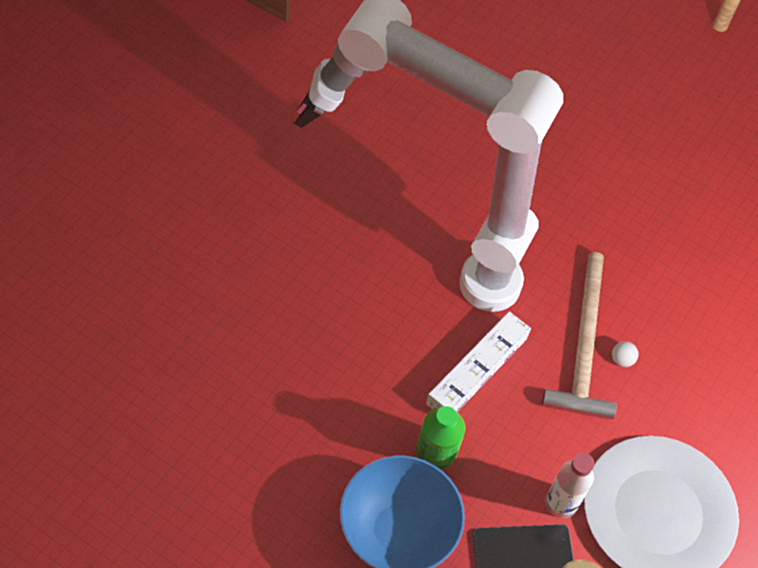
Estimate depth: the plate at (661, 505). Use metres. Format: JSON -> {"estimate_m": 1.95}
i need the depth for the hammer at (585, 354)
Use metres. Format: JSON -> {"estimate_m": 2.04}
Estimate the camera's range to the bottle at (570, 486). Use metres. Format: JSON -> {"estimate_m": 1.84}
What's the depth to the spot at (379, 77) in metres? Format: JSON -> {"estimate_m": 2.32}
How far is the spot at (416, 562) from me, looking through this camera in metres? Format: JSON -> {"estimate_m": 1.86}
